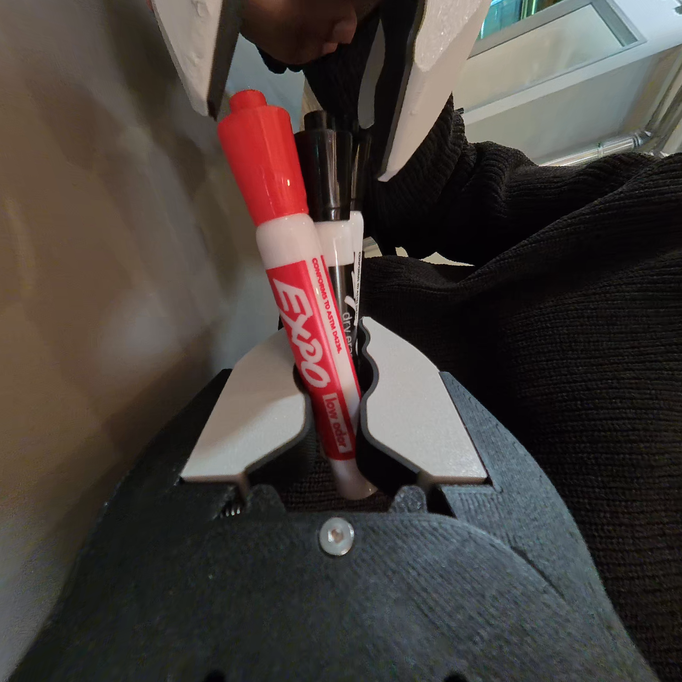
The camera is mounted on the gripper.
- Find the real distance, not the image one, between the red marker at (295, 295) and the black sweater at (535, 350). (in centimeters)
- 19.2 cm
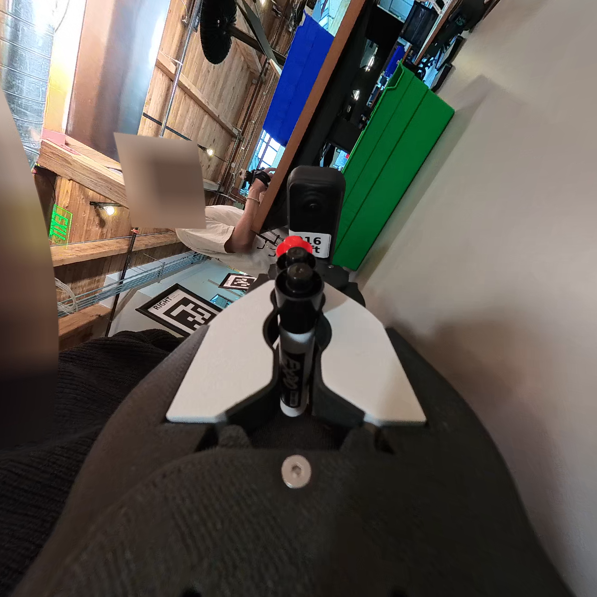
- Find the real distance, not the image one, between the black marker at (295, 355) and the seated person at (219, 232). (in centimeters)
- 102.3 cm
